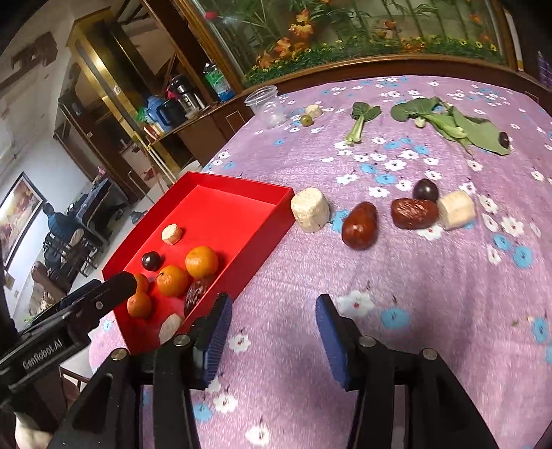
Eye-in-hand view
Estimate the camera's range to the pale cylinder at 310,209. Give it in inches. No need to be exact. About 8 in
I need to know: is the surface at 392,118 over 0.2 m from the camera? Yes
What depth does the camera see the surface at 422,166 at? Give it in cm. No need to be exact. About 21 cm
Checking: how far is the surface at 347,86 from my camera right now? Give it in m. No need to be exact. About 0.49 m
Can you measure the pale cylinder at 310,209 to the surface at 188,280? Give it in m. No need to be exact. About 0.15 m
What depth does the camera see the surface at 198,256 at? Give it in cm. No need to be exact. About 21 cm
